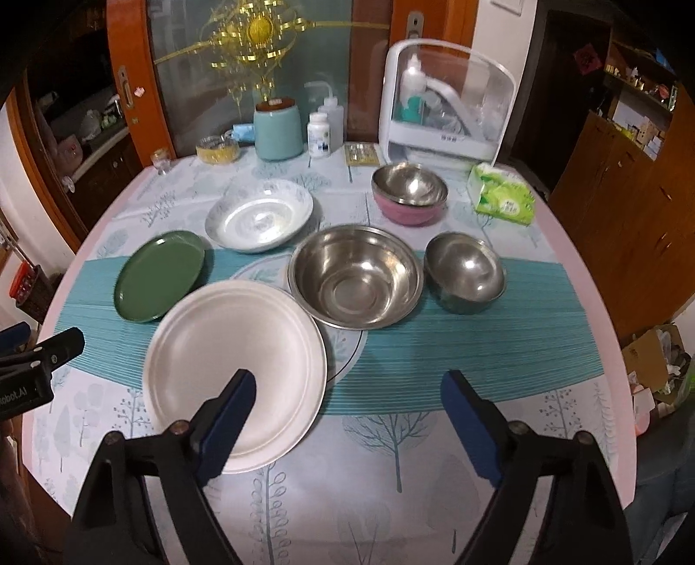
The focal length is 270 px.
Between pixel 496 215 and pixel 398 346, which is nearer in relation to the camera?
pixel 398 346

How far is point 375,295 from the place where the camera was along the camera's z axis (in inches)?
13.07

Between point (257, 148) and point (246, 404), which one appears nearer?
point (246, 404)

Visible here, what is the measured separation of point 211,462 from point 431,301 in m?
0.313

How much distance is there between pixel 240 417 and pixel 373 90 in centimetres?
72.5

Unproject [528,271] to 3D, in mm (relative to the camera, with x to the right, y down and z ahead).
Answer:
(304, -47, 373)

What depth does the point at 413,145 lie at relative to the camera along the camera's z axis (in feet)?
1.470

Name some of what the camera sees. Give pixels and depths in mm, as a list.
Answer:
- yellow dish (217, 150): 498 mm
- green tissue pack (504, 196): 416 mm
- patterned plate (348, 352): 292 mm
- floral deep plate (261, 217): 408 mm
- smaller steel bowl (465, 272): 322 mm
- pill bottle (319, 135): 492 mm

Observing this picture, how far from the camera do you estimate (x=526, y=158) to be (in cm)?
229.4

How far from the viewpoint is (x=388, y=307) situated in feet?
1.028

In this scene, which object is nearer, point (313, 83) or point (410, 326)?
point (410, 326)

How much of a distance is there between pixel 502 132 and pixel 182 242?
2.084 feet

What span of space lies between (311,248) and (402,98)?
0.366m

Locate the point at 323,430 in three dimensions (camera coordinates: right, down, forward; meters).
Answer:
(-0.025, 0.131, 0.243)

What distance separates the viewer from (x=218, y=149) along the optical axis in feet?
1.635

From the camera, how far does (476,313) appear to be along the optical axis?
31.6 cm

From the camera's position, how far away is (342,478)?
8.48 inches

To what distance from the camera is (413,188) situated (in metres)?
0.405
